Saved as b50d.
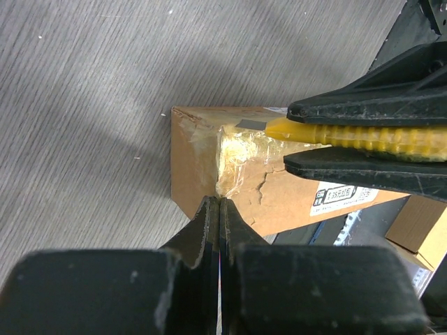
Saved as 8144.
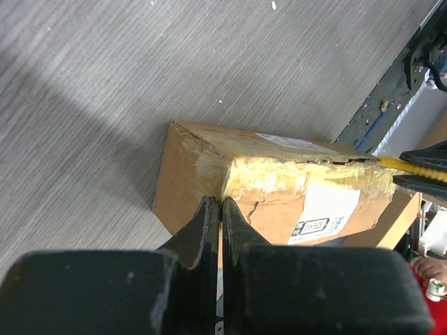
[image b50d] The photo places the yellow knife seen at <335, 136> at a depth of 10 cm.
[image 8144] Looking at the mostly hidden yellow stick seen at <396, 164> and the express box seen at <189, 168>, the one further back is the mostly hidden yellow stick.
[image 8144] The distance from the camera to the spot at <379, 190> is 26 cm.
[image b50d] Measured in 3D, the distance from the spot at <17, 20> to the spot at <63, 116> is 5 cm.
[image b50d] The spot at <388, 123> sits 9 cm from the camera.
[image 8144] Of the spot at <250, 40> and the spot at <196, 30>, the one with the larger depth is the spot at <250, 40>.
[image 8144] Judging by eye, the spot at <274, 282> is 3 cm from the camera.
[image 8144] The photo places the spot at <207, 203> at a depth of 13 cm.
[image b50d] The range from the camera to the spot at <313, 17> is 23 cm.
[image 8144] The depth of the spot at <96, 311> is 3 cm.
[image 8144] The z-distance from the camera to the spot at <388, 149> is 45 cm.
